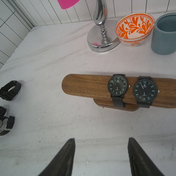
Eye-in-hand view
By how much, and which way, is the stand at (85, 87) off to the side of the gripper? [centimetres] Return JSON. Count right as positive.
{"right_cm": -3.6}
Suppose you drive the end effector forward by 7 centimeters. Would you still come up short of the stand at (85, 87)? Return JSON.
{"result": true}
